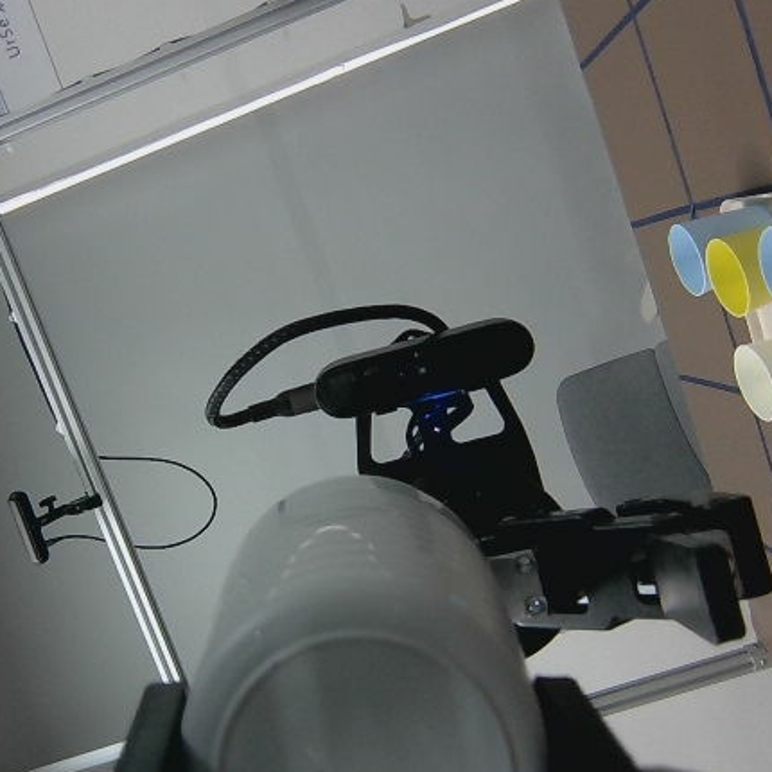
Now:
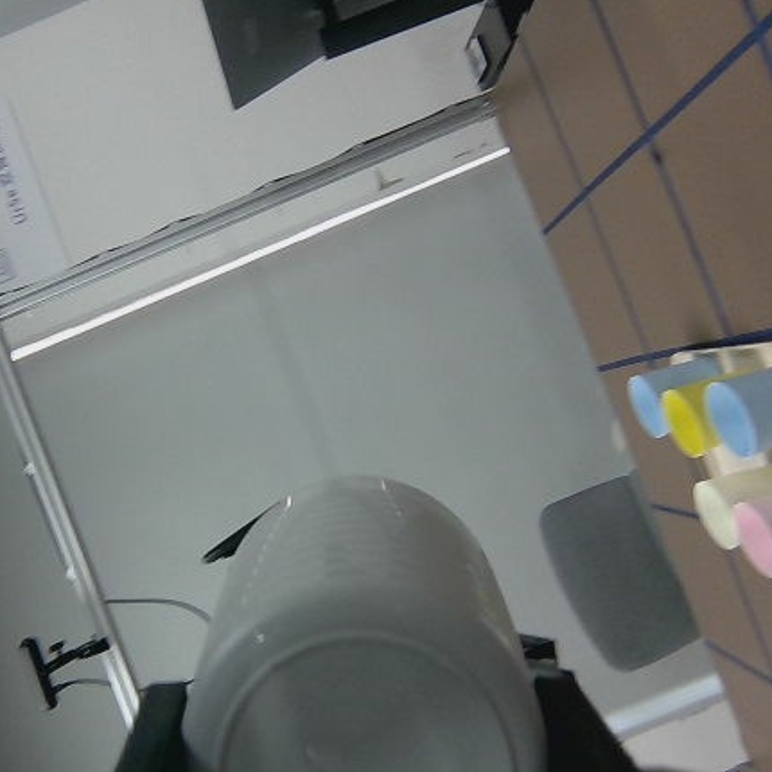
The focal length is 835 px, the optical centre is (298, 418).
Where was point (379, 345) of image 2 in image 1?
[397, 202]
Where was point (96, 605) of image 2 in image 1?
[87, 462]
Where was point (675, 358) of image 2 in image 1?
[724, 206]
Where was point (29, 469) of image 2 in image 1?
[15, 317]
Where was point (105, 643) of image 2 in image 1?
[97, 499]
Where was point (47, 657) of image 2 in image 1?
[38, 512]
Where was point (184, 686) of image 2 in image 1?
on the gripper
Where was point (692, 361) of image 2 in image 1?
[742, 209]
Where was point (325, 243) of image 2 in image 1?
[343, 86]
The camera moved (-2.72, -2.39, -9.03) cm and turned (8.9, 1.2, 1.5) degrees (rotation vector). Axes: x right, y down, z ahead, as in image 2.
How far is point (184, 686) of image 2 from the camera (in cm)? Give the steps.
In image 1: it moves with the camera, so can't triangulate
Depth by eye ≈ 15.0 cm
